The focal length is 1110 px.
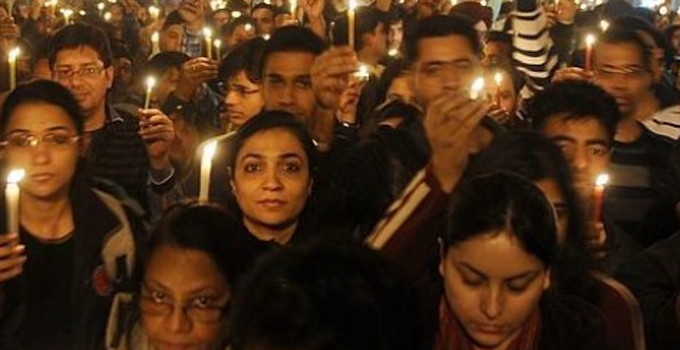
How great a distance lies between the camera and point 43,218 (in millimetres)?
3820

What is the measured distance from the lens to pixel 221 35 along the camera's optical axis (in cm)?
1050

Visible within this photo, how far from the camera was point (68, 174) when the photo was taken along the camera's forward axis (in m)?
3.94

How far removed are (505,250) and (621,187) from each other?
2.35 meters

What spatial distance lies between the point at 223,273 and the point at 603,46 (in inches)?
134

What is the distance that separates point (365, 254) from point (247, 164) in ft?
5.46

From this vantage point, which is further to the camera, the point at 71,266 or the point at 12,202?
the point at 71,266

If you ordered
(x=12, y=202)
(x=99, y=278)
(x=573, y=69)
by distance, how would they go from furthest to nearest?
(x=573, y=69) → (x=99, y=278) → (x=12, y=202)

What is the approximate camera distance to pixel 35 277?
3650 mm

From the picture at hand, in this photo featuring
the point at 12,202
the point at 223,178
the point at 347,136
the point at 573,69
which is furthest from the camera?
the point at 573,69

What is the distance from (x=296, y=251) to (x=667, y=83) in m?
5.86

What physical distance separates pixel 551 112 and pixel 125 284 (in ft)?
6.41

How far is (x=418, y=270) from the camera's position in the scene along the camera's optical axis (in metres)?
3.16

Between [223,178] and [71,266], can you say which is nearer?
[71,266]

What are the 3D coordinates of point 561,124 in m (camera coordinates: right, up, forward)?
(0.89, 0.20, 4.49)

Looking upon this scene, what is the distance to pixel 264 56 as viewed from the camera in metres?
5.32

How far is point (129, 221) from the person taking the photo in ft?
12.7

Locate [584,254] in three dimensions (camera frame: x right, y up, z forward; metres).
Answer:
(0.70, -0.23, 3.21)

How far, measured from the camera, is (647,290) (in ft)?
11.7

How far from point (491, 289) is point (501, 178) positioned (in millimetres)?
310

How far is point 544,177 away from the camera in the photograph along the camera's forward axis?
3401mm

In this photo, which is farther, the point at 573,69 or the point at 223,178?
the point at 573,69

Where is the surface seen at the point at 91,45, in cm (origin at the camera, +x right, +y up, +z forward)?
(-128, 67, 567)
